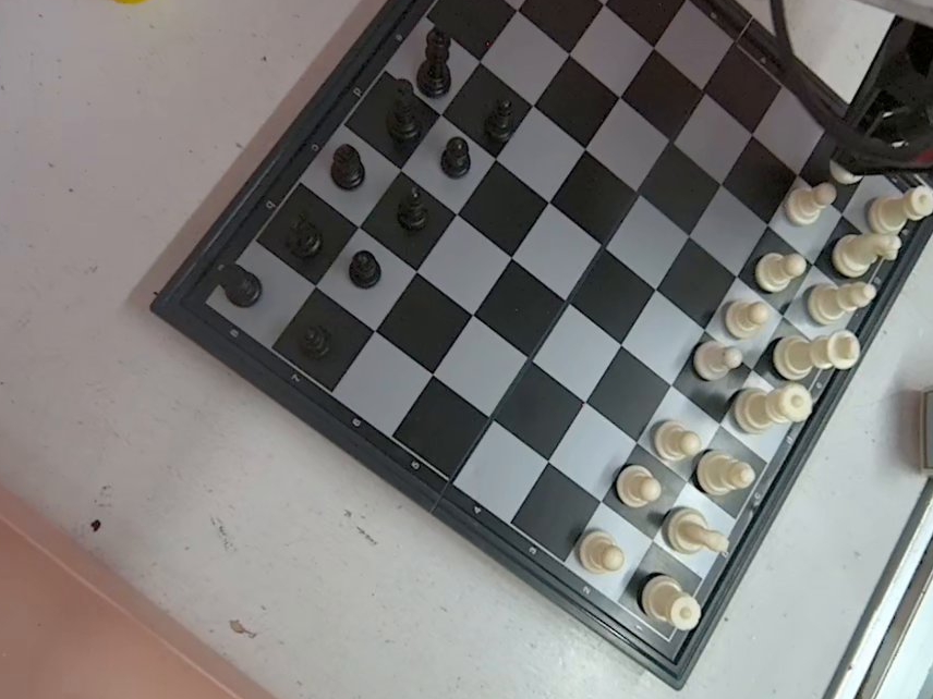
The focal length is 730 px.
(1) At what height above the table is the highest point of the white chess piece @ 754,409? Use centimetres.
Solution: The top of the white chess piece @ 754,409 is 5.9 cm above the table.
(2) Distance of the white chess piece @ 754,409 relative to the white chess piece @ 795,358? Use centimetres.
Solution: Going straight from the white chess piece @ 795,358 to the white chess piece @ 754,409 covers 2.8 cm.
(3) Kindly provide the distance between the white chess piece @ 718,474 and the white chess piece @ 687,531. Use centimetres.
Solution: A string stretched from the white chess piece @ 718,474 to the white chess piece @ 687,531 would measure 2.7 cm.
